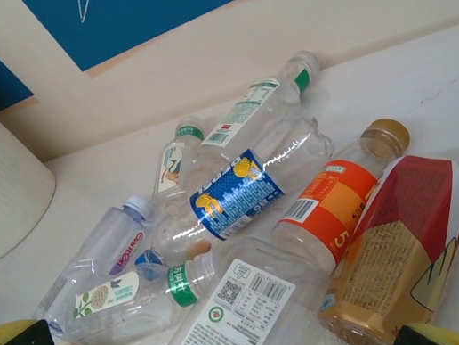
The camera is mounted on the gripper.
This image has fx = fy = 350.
If I widen the canvas only on the side opposite where the orange-label bottle located at <328, 209> lies relative to the gripper, do I extend the left or right edge?
A. left
B. right
A
Suppose each object is pasted where the other one was. Is the white label located at <233, 324> now to the left or right of the orange-label bottle located at <328, 209>?
A. left
B. right
B
